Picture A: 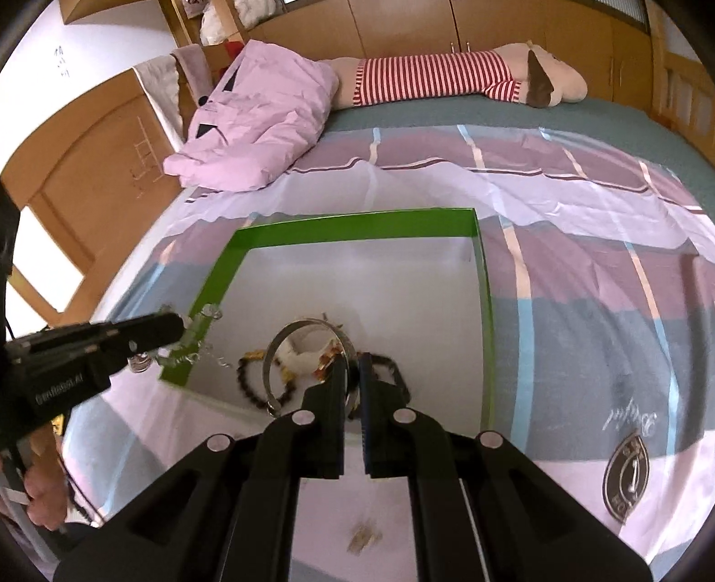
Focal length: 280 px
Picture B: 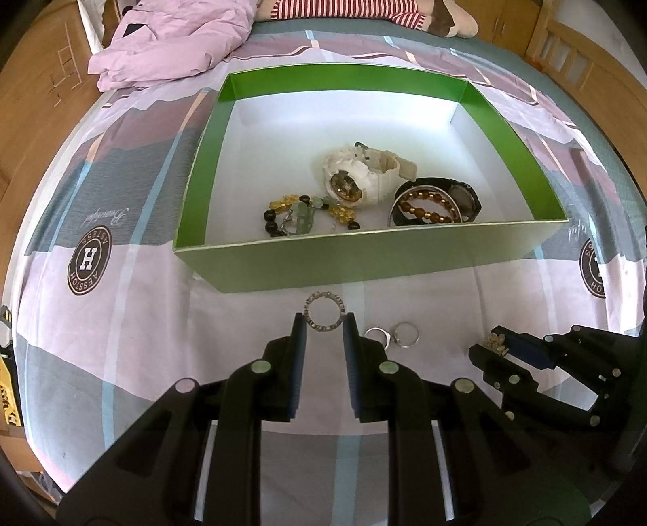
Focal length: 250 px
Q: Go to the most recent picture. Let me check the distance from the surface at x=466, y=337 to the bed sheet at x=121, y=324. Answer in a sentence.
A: The vector from the surface at x=466, y=337 to the bed sheet at x=121, y=324 has a length of 11.2 inches.
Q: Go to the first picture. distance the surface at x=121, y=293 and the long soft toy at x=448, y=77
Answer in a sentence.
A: The estimated distance from the long soft toy at x=448, y=77 to the surface at x=121, y=293 is 42.8 inches.
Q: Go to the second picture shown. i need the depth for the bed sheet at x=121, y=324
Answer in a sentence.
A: The camera sees the bed sheet at x=121, y=324 at a depth of 6.2 inches.
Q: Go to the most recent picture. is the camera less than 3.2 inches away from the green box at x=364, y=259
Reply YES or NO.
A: NO
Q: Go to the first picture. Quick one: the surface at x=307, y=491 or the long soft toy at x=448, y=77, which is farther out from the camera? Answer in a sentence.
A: Of the pair the long soft toy at x=448, y=77 and the surface at x=307, y=491, the one farther out is the long soft toy at x=448, y=77.
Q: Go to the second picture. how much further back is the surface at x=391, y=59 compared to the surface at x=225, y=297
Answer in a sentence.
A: Taking the surface at x=225, y=297 as the reference, the surface at x=391, y=59 is farther away by 7.0 inches.
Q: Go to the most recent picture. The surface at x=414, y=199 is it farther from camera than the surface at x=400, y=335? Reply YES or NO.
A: YES
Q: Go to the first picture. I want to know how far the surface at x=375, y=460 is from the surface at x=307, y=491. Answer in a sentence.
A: The estimated distance from the surface at x=307, y=491 to the surface at x=375, y=460 is 7.0 inches.
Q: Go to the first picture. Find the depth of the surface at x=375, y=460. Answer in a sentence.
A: From the look of it, the surface at x=375, y=460 is 2.6 inches from the camera.
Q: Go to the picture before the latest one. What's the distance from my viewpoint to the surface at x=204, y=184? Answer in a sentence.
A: From the look of it, the surface at x=204, y=184 is 21.1 inches from the camera.
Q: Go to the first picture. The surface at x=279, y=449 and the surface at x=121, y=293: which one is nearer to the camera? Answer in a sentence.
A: Comparing the surface at x=279, y=449 and the surface at x=121, y=293, the smaller distance from the camera belongs to the surface at x=279, y=449.
